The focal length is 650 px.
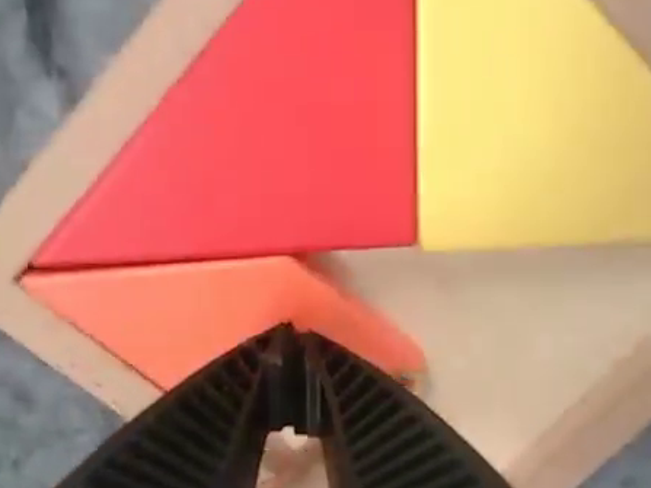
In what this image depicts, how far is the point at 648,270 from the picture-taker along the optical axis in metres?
0.125

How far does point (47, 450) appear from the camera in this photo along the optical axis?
13.9 centimetres

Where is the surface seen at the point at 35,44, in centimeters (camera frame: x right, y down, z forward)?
(-5.0, -3.4, 11.5)

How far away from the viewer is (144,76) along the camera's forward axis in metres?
0.109

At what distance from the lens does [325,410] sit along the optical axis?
0.107 meters

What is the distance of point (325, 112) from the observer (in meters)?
0.110

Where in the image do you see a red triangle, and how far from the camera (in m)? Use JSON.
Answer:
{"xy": [259, 126], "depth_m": 0.111}

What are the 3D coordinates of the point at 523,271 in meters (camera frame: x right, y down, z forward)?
(0.038, 0.005, 0.125)

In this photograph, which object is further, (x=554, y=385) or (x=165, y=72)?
(x=554, y=385)

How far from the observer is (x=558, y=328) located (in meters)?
0.127

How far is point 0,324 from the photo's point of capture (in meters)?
0.121

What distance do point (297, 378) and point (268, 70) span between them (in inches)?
2.12

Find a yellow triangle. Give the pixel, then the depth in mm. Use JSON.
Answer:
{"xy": [549, 109], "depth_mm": 110}

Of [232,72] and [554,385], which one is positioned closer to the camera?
[232,72]

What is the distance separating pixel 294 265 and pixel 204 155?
0.025m

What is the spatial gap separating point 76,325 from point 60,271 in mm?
10

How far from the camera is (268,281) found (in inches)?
4.74
